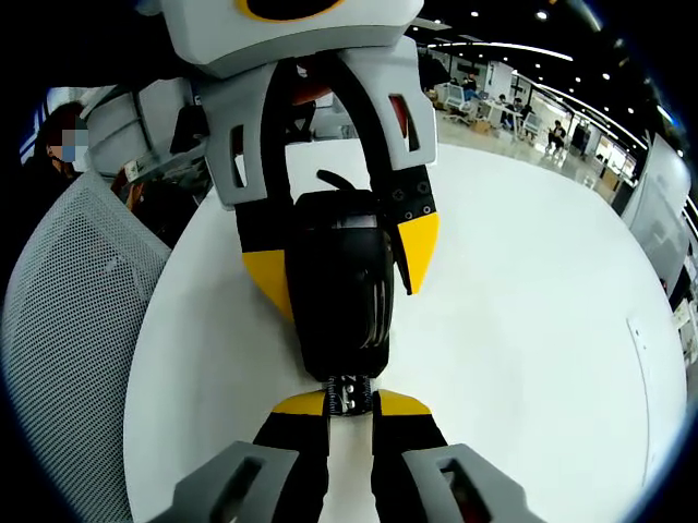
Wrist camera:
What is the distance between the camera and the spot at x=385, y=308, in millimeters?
96 millimeters

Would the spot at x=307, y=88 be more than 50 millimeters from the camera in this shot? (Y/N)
Y

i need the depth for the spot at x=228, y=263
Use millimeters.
191 millimeters

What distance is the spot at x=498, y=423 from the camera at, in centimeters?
10.8 centimeters

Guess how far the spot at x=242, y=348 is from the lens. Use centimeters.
14.5 centimeters

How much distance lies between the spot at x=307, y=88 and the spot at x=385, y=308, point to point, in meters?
0.116 meters

